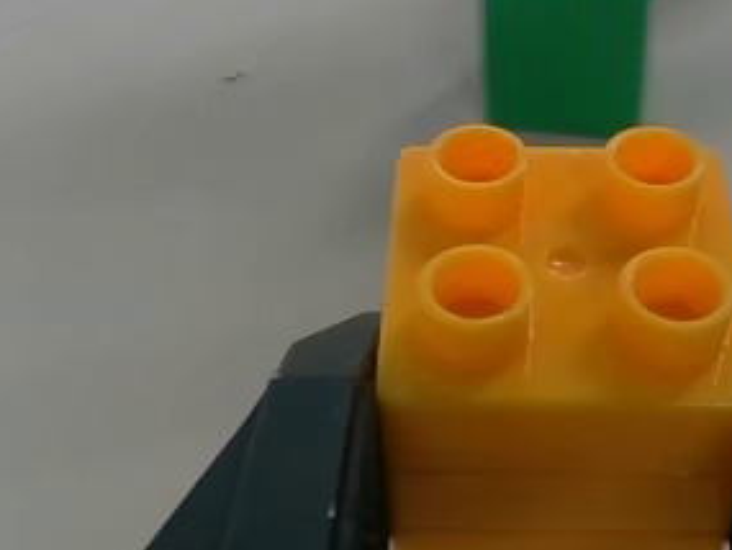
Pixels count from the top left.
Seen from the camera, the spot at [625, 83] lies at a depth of 197 mm.
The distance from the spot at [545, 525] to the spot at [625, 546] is 8 mm.
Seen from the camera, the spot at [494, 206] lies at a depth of 88 mm.
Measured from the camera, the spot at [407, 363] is 81 mm away.
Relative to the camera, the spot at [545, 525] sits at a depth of 88 mm.
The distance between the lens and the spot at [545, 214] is 91 mm.
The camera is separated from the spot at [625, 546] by 88 mm.
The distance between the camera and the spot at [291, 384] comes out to 79 mm.
